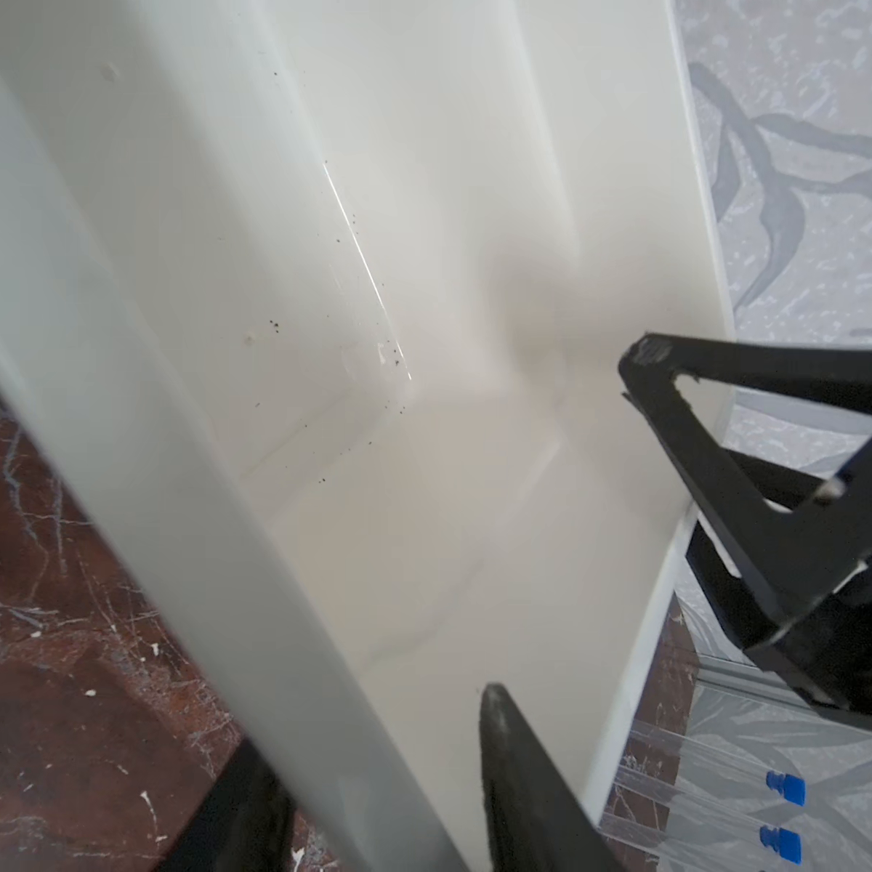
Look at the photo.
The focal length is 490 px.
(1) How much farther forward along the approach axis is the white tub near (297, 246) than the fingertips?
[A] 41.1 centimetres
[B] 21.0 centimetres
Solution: [B]
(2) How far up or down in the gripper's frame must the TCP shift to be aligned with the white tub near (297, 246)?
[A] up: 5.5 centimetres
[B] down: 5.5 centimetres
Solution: [A]
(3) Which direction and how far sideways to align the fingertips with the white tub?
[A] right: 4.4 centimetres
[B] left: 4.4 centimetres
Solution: [B]
